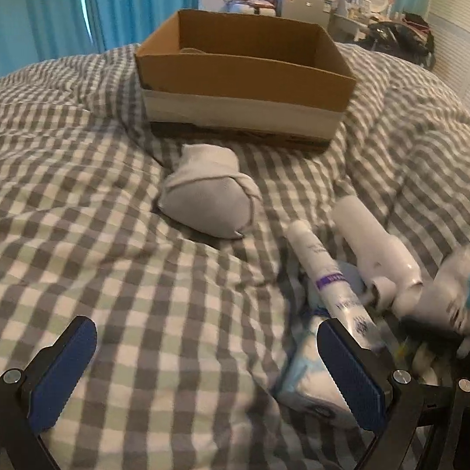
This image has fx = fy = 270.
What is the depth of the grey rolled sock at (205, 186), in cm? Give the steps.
True size ≈ 6.8 cm
Opposite edges: (173, 172), (254, 209)
Size in pixels = √((254 - 173)² + (209 - 172)²) = 89 px
Depth = focal length × true size / size in pixels = 270 × 6.8 / 89 = 20.6 cm
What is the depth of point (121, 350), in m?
0.109
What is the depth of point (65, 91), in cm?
35.2
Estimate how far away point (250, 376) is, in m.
0.125
